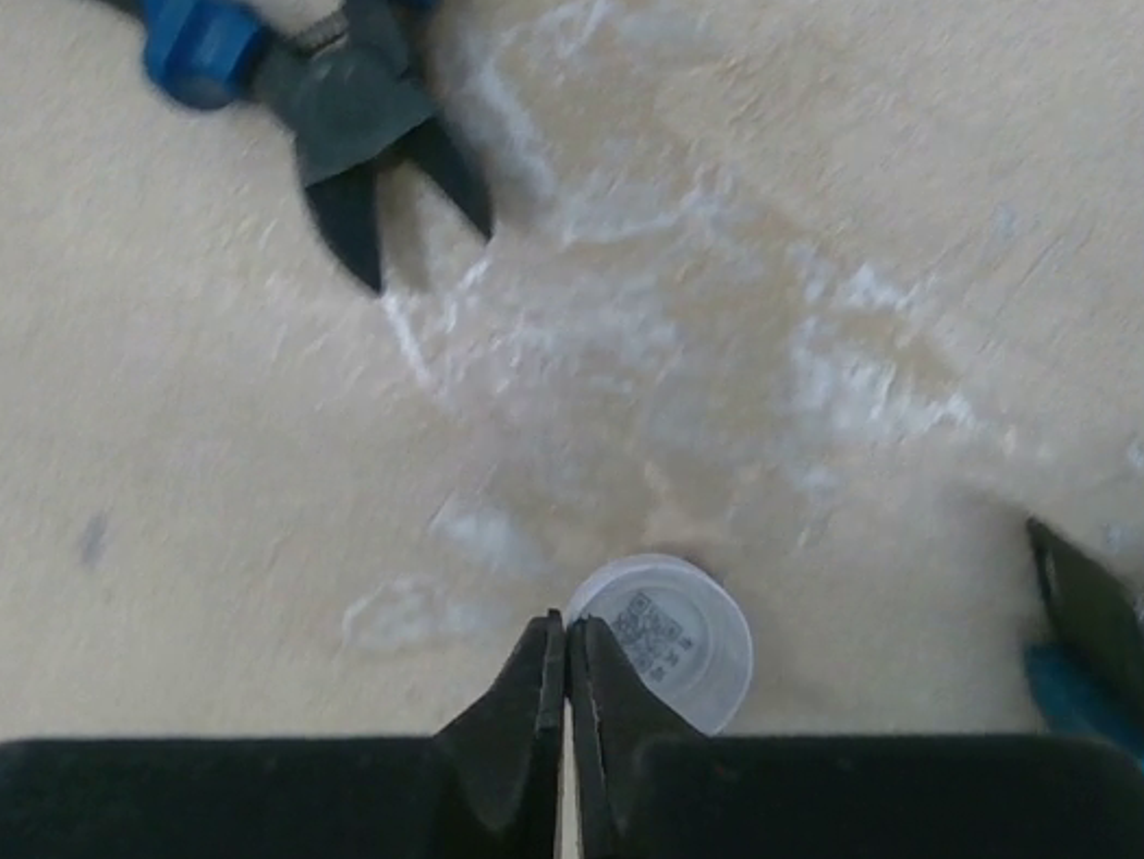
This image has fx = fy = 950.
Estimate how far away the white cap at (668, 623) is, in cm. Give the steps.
Actual span ≈ 3.3 cm
Edges: (601, 567), (747, 689)
Span in the image = √((747 - 601)² + (689 - 567)²) = 190 px
Distance from the camera = focal length · actual span / span in the image = 950 · 3.3 / 190 = 16.5 cm
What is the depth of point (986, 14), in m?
0.147
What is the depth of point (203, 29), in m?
0.144
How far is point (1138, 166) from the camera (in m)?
0.147
